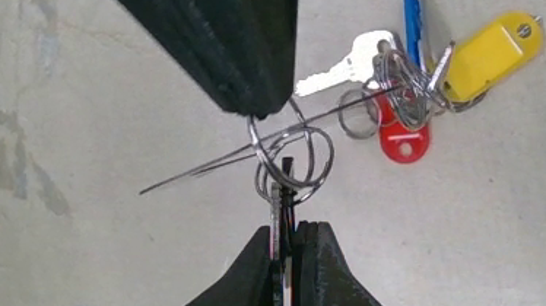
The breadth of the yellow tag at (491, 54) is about 2 centimeters.
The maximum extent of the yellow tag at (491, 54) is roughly 5 centimeters.
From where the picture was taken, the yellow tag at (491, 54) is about 26 centimeters away.
